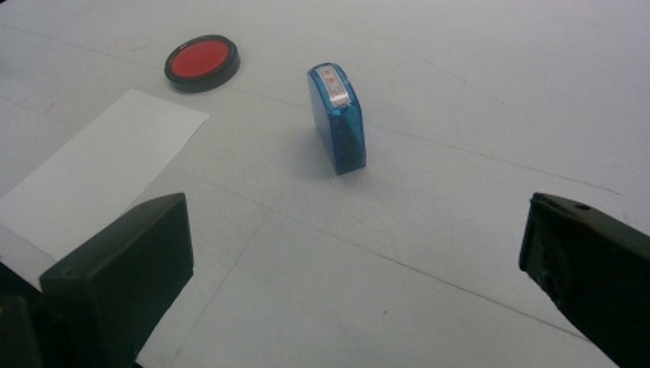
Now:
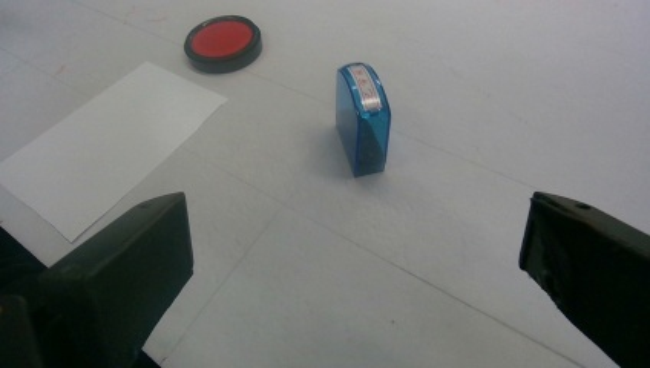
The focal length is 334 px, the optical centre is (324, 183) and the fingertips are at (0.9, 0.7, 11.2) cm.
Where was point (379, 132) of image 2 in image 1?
[354, 128]
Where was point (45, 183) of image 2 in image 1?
[40, 216]
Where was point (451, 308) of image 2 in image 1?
[442, 293]
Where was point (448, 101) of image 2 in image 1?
[424, 92]
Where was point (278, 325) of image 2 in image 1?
[272, 328]
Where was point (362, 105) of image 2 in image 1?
[331, 103]
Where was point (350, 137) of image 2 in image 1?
[327, 136]
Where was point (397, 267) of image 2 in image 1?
[386, 258]
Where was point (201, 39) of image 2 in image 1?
[180, 61]
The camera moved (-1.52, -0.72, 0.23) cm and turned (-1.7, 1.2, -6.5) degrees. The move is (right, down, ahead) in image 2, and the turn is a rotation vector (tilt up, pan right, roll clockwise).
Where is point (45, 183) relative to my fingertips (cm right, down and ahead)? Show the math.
In image 1: (40, 216)
Lens distortion: small
Without the rotation = (40, 216) rotated by (1.7, -1.2, 6.5) degrees = (27, 173)
Shift in x = 27 − 45 = -18 px
Pixels from centre = 27 − 324 = -297 px
Depth = (focal length × move right − pixels from centre × move ahead) ÷ shift = (334 × (-1.52) − (-297) × 0.23) ÷ (-18) = (-507.68 − (-68.31)) ÷ (-18) = -439.37 ÷ (-18) = 24.4 cm
Right of the camera ≈ -20.6 cm
Down from the camera ≈ 0.0 cm
Offset = (right, down, depth) − fingertips = (-20.6, 0.0, 24.4) − (0.9, 0.7, 11.2) = (-21.5, -0.7, 13.2) cm
Would closing now pinch that exact spot? no
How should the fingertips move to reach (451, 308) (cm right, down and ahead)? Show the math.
In image 1: (442, 293)
Lens distortion: small
Without the rotation = (442, 293) rotated by (1.7, -1.2, 6.5) degrees = (421, 293)
Shift in x = 421 − 451 = -30 px
Pixels from centre = 421 − 324 = 97 px
Depth = (focal length × move right − pixels from centre × move ahead) ÷ shift = (334 × (-1.52) − 97 × 0.23) ÷ (-30) = (-507.68 − 22.31) ÷ (-30) = -529.99 ÷ (-30) = 17.7 cm
Right of the camera = (x − centre x) × depth ÷ focal length = (451 − 324) × 17.7 ÷ 334 = 6.7 cm
Down from the camera = (y − centre y) × depth ÷ focal length = (308 − 183) × 17.7 ÷ 334 = 6.6 cm
Offset = (right, down, depth) − fingertips = (6.7, 6.6, 17.7) − (0.9, 0.7, 11.2) = (5.8, 5.9, 6.5) cm
Would closing now pinch that exact spot? no
